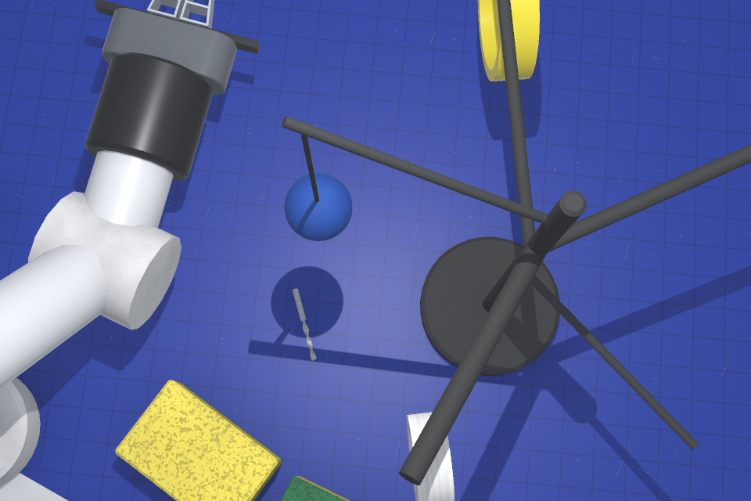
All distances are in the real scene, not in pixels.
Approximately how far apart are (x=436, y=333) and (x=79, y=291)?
0.873ft

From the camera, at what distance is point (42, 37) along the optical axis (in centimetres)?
77.5

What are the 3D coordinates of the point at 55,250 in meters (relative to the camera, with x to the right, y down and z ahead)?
(-0.207, 0.000, 0.603)

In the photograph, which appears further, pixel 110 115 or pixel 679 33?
pixel 679 33

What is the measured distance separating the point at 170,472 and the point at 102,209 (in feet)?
0.635

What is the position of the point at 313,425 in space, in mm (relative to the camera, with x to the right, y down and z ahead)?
(-47, 133, 710)

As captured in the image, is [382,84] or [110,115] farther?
[382,84]

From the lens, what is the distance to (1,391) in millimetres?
678

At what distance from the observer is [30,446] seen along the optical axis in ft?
2.261

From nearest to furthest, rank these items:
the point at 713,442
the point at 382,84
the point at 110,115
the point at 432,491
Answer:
the point at 432,491, the point at 110,115, the point at 713,442, the point at 382,84

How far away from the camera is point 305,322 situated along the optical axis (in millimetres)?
725

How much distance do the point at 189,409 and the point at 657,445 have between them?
0.351m

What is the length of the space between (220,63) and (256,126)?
112 mm

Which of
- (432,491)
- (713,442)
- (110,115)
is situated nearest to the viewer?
(432,491)

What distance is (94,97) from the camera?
2.508ft

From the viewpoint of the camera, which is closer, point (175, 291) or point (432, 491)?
point (432, 491)

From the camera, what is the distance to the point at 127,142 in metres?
0.619

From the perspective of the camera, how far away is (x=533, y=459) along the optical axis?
0.706 metres

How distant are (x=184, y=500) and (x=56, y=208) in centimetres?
22.2

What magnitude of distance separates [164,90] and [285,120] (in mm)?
251

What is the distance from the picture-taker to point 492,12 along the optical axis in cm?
64.8

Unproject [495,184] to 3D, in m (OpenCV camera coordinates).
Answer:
(0.097, -0.053, 0.751)

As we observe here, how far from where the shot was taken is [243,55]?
30.44 inches
